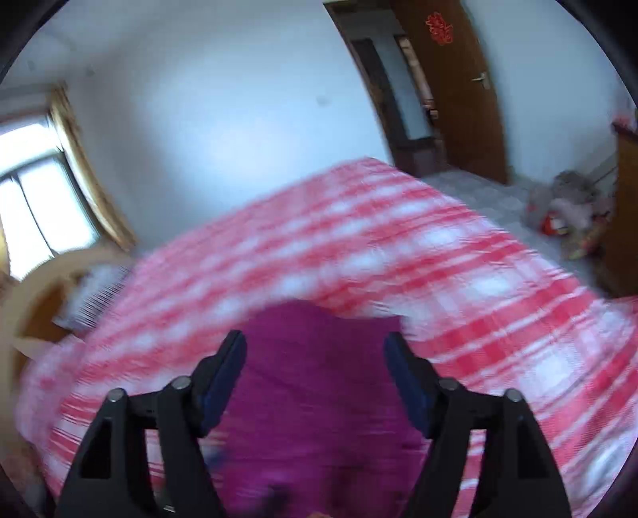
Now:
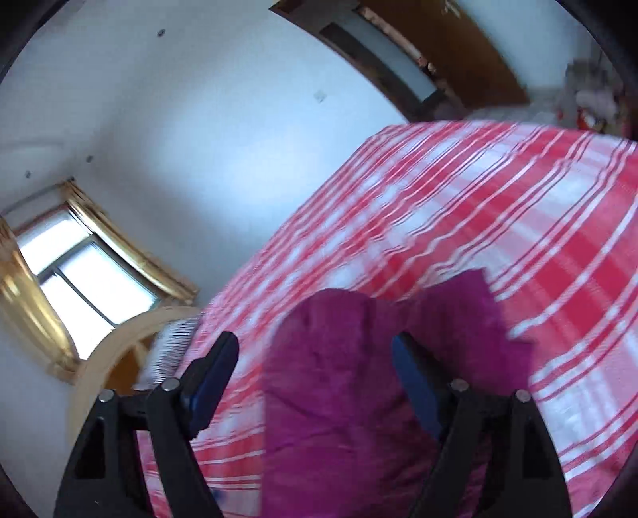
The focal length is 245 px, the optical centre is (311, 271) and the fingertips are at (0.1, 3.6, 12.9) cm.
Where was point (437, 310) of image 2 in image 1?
[369, 333]
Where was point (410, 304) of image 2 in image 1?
[352, 325]
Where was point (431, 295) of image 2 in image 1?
[367, 322]
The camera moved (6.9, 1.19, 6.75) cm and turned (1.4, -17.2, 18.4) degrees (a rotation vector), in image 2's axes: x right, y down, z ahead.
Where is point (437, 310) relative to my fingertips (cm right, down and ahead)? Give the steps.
Same point in image 1: (369, 333)
Lens distortion: too large to triangulate
Estimated depth: about 19.0 cm
Right of the camera: about 10.9 cm
Down from the camera: about 3.3 cm
From the fingertips = (right, down, depth) - fingertips = (10.9, 3.3, 19.0) - (0.1, 3.6, 12.9) = (10.8, -0.3, 6.1) cm
Between the fingers? no
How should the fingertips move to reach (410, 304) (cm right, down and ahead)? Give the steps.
Same point in image 1: (352, 325)
Lens distortion: too large to triangulate
Estimated depth: about 22.7 cm
Right of the camera: about 9.8 cm
Down from the camera: about 3.2 cm
From the fingertips = (right, down, depth) - fingertips = (9.8, 3.2, 22.7) - (0.1, 3.6, 12.9) = (9.7, -0.4, 9.8) cm
Between the fingers? no
